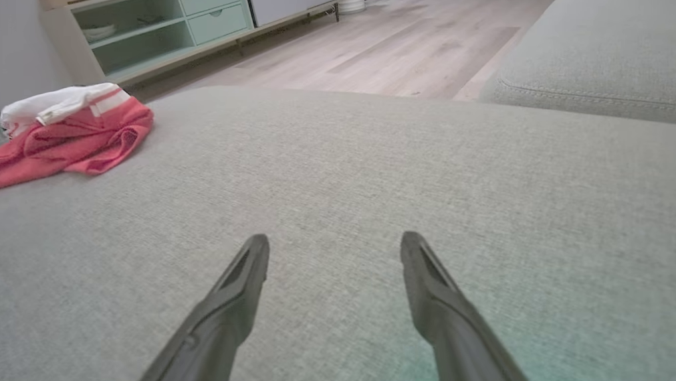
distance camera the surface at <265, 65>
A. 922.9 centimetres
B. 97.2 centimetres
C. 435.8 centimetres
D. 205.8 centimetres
D
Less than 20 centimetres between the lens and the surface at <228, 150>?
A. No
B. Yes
A
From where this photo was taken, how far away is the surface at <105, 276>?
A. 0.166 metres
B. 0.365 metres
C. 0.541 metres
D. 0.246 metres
A
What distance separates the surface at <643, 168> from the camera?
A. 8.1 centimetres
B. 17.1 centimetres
B
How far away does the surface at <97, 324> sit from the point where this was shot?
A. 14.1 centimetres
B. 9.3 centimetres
A
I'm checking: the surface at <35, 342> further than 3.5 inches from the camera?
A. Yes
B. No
A
